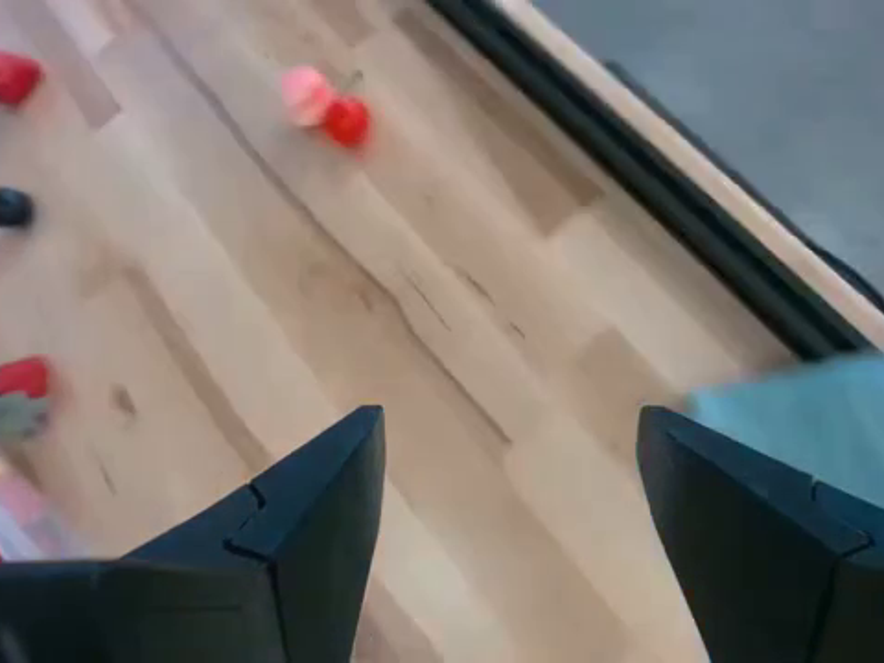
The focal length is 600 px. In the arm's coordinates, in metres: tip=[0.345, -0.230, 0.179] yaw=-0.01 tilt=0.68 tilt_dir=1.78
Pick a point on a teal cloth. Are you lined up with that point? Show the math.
Teal cloth: pixel (881, 422)
Going straight down, the gripper lands at: (560, 482)
Error right in the image ≈ 0.133 m
Error up in the image ≈ 0.021 m
Image right, in the arm's axes = (cos(yaw), sin(yaw)) = (cos(-0.01), sin(-0.01)) = (1.000, -0.010)
Image up, in the arm's axes = (-sin(yaw), cos(yaw)) = (0.010, 1.000)
Move = error right · image right + error up · image up = 0.133 · (1.000, -0.010) + 0.021 · (0.010, 1.000) = (0.133, 0.020) m
New position = tip + move = (0.345, -0.230) + (0.133, 0.020) = (0.478, -0.210) m
Length of the move = √(0.133² + 0.020²) = 0.134 m
Lined up (within 0.02 m)? 0.134 ≥ 0.02, so no
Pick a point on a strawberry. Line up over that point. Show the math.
Strawberry: pixel (0, 74)
Going straight down, the gripper lands at: (560, 482)
Error right in the image ≈ -0.331 m
Error up in the image ≈ 0.245 m
Image right, in the arm's axes = (cos(yaw), sin(yaw)) = (cos(-0.01), sin(-0.01)) = (1.000, -0.010)
Image up, in the arm's axes = (-sin(yaw), cos(yaw)) = (0.010, 1.000)
Move = error right · image right + error up · image up = -0.331 · (1.000, -0.010) + 0.245 · (0.010, 1.000) = (-0.329, 0.248) m
New position = tip + move = (0.345, -0.230) + (-0.329, 0.248) = (0.016, 0.018) m
Length of the move = √((-0.329)² + 0.248²) = 0.412 m
Lined up before the move (within 0.02 m)? 0.412 ≥ 0.02, so no
